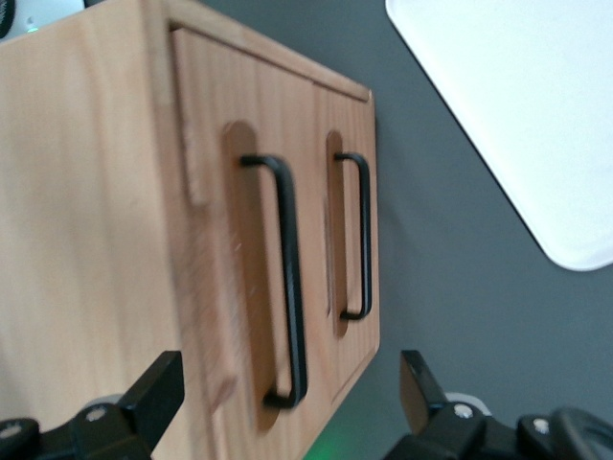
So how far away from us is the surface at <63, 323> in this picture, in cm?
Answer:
About 23.9 cm from the camera.
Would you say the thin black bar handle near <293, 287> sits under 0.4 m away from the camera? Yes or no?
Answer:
yes
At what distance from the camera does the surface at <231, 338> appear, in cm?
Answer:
22.2 cm or so.
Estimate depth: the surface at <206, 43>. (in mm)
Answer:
About 203 mm.
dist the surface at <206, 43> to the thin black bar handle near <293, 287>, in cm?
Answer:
The distance is about 15.0 cm.
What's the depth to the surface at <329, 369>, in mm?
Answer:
Roughly 357 mm from the viewpoint.
